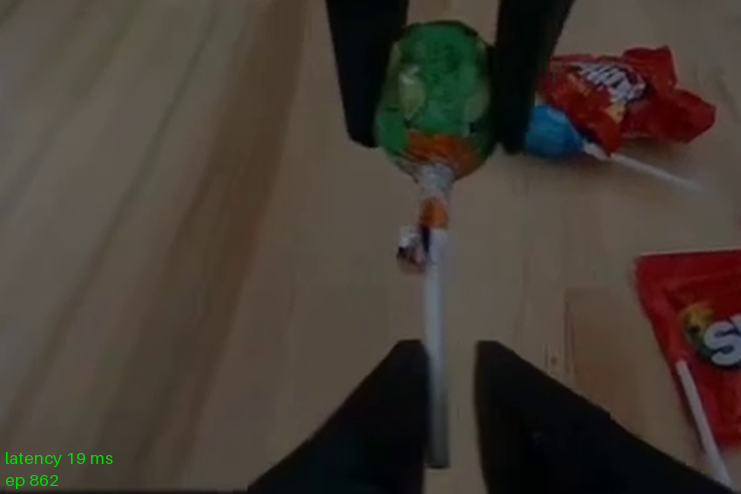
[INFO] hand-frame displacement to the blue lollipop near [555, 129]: right 5.1 centimetres; up 2.3 centimetres; forward 15.7 centimetres
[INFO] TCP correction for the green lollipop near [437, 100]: left 0.4 centimetres; up 4.5 centimetres
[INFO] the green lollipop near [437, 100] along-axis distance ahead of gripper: 2.2 centimetres
